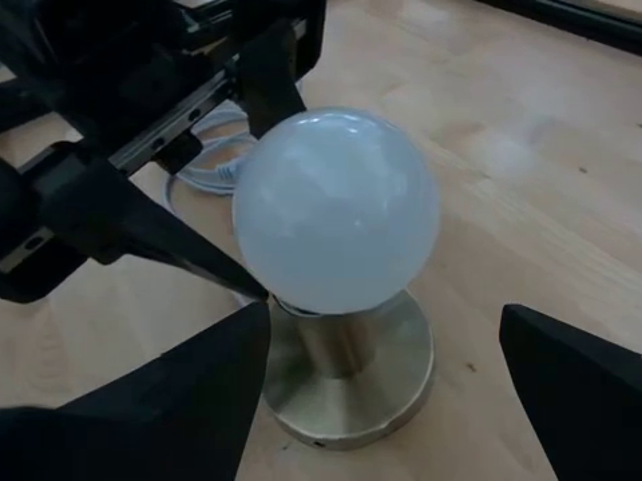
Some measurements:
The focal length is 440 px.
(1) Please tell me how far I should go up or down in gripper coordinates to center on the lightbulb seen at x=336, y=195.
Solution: 1.1 inches up
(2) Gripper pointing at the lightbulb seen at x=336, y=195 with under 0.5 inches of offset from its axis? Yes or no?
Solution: no
